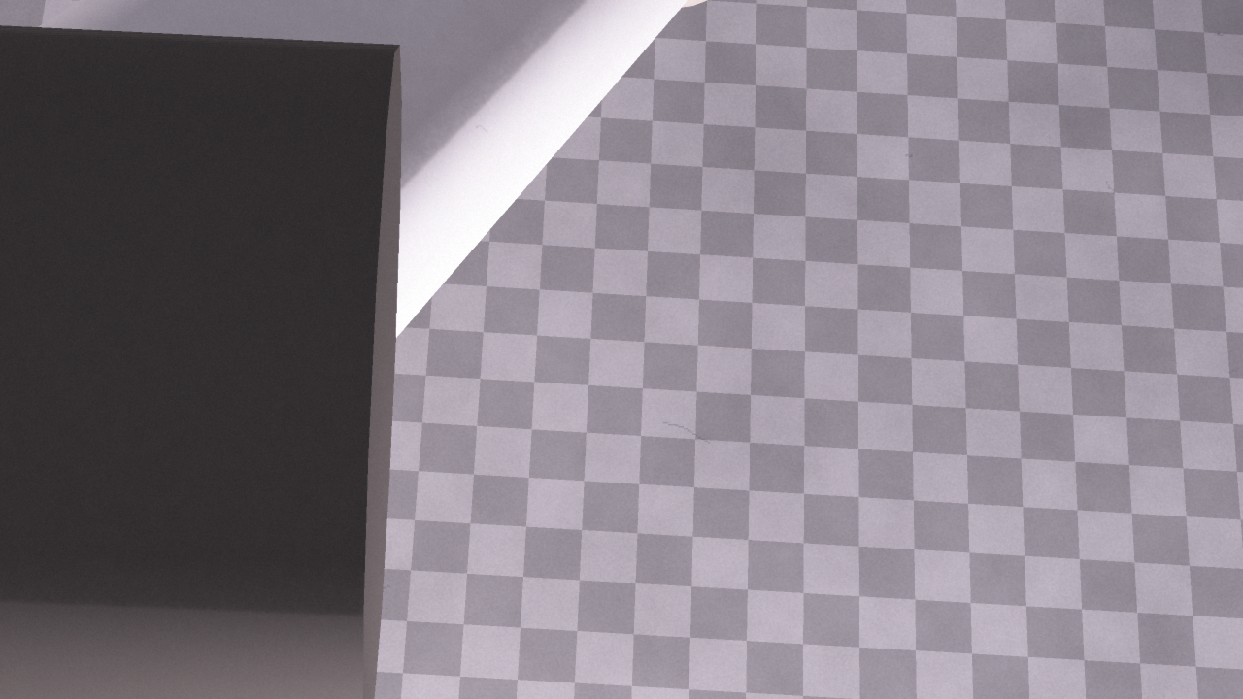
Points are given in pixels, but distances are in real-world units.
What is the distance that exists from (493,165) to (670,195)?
0.635 m

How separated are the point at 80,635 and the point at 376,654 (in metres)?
0.041

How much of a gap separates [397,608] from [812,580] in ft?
0.392

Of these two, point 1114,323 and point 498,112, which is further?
point 1114,323

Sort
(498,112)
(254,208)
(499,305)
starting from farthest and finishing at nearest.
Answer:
(499,305)
(498,112)
(254,208)

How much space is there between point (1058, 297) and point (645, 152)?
0.136 metres

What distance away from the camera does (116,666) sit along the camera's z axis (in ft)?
0.802

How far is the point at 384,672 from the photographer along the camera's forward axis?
0.871 m

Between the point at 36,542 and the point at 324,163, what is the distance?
0.120ft

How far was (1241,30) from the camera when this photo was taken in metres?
1.004

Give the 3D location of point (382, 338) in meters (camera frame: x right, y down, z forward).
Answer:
(-0.020, -0.001, 0.255)

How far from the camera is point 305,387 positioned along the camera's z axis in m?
0.235

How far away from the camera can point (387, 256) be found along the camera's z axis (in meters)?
0.260

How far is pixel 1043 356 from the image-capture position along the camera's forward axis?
937mm

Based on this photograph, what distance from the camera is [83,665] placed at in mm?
244

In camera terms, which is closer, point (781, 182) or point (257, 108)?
point (257, 108)

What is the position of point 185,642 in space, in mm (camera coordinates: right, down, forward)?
(-34, 23, 242)

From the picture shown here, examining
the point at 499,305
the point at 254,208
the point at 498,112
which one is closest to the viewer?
the point at 254,208

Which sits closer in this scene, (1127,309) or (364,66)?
(364,66)

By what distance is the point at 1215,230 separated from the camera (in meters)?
0.964

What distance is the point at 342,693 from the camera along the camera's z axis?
247mm

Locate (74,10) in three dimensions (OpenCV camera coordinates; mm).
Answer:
(-52, -32, 292)

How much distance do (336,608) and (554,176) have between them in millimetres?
724
